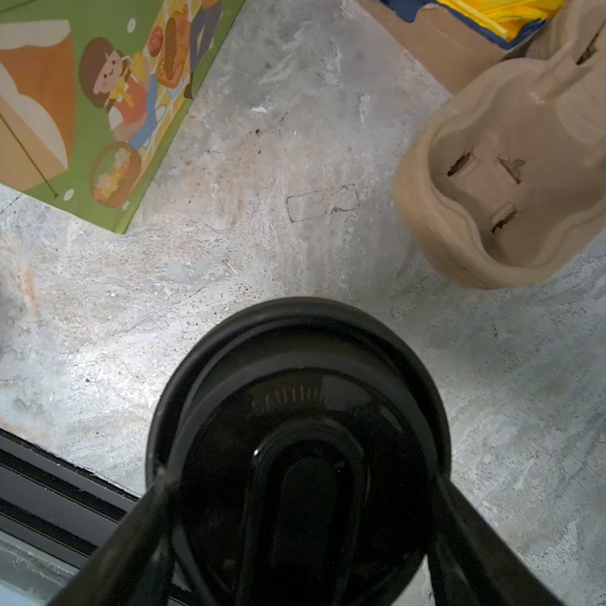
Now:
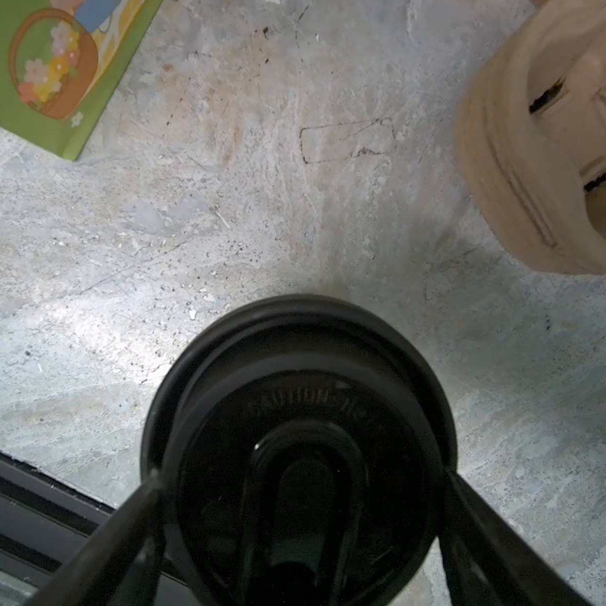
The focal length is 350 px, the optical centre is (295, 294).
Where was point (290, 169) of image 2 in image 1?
[280, 227]
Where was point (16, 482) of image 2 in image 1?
[78, 485]
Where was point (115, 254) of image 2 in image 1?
[152, 300]
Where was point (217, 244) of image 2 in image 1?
[228, 287]
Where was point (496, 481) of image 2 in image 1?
[468, 467]
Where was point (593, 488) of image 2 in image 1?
[553, 469]
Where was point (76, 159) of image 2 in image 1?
[123, 232]
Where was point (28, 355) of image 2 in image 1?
[87, 381]
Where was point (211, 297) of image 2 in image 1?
hidden
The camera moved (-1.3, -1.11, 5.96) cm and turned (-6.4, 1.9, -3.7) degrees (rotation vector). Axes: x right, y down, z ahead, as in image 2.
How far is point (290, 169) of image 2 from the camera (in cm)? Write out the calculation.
In image 1: (280, 227)
Lens distortion: small, but non-square pixels can throw off triangulation
Estimated depth ≈ 20.2 cm
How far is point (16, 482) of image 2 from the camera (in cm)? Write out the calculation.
In image 1: (78, 485)
Lens distortion: small, but non-square pixels can throw off triangulation
Estimated depth ≈ 20.4 cm
